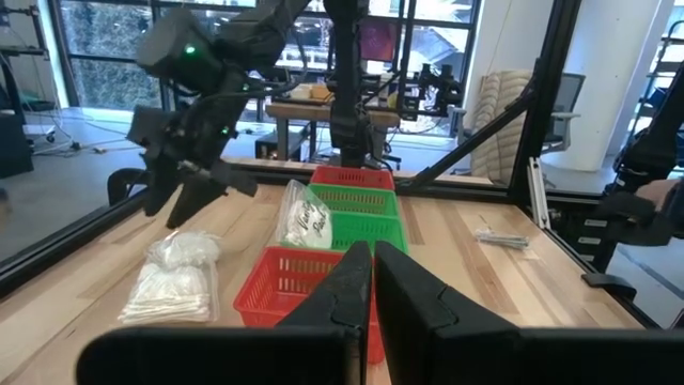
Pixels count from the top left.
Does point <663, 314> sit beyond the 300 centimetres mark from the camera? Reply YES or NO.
NO
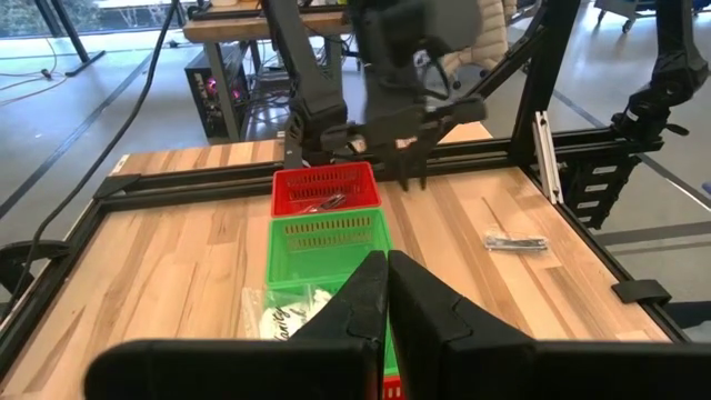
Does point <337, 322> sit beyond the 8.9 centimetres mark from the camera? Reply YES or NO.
NO
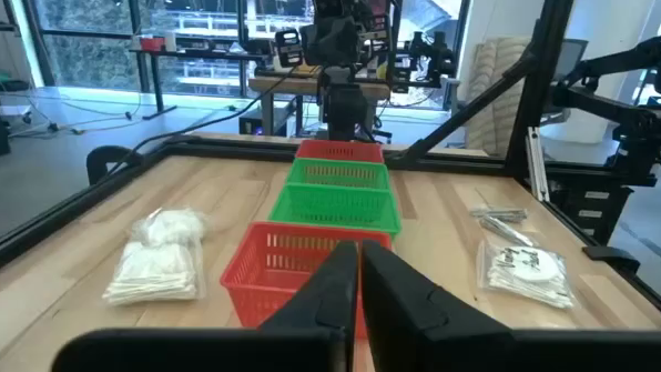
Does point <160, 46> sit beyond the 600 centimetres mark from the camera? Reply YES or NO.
NO
